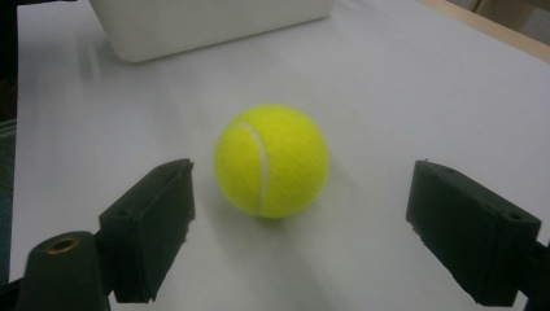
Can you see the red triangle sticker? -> No
